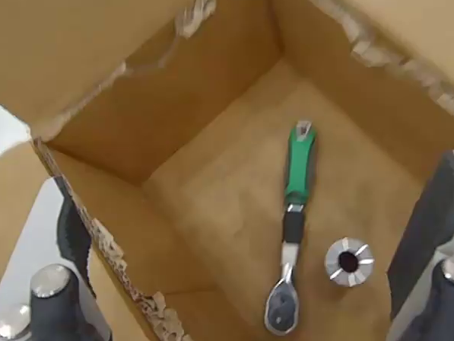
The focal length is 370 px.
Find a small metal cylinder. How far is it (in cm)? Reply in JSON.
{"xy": [351, 256], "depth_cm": 34.7}
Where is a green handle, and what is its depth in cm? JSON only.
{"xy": [300, 164], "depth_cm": 36.6}
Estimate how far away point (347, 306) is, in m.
0.345
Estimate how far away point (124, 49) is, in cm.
28.5
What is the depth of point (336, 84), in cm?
36.1
